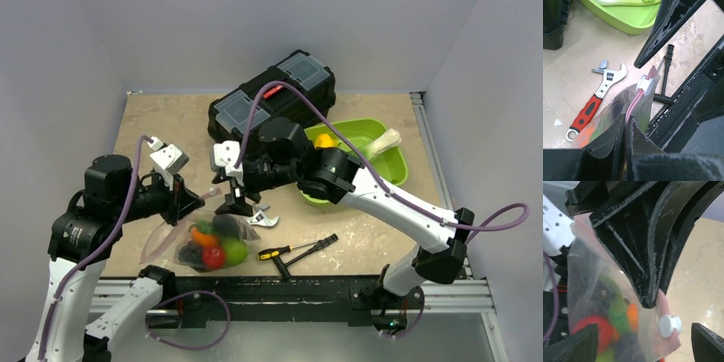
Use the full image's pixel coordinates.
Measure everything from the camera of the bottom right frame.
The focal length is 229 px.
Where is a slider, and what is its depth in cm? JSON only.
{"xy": [669, 325], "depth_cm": 15.5}
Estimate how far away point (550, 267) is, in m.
0.517
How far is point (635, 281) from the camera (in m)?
0.185
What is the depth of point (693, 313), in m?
0.527
